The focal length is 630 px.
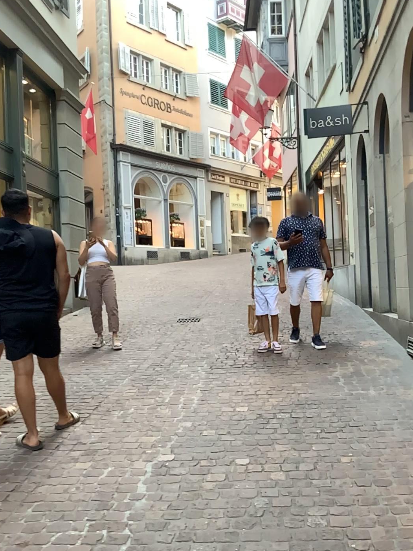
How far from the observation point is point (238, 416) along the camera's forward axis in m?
4.37

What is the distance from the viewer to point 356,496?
2.97 meters

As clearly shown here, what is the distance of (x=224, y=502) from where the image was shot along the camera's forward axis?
3.01 m

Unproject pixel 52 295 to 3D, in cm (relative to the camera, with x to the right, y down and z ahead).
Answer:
(-100, 13, 410)

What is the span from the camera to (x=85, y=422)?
4.41m

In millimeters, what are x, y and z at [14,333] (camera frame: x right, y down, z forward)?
(-1229, 374, 4058)

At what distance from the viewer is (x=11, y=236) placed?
13.1 ft

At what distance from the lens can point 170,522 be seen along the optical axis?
283 centimetres

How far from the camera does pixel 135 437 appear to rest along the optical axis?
160 inches

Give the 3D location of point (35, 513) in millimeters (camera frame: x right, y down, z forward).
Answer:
(-811, 1129, 3006)

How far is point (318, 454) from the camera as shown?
3.54 meters

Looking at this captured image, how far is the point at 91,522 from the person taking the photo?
2.88 m
